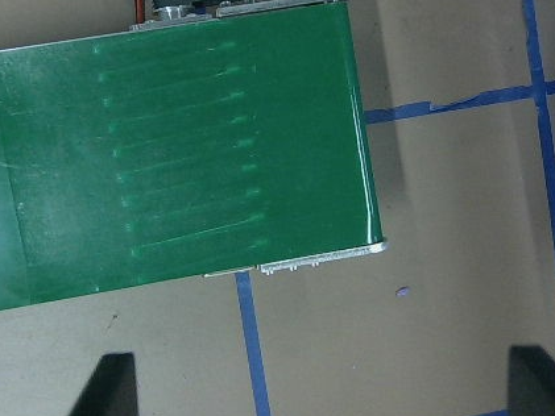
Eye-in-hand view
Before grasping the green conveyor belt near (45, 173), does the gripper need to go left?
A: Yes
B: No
A

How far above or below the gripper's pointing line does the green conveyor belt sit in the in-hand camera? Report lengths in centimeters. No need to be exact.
up by 2 centimeters

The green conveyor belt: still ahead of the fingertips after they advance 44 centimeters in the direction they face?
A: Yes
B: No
B

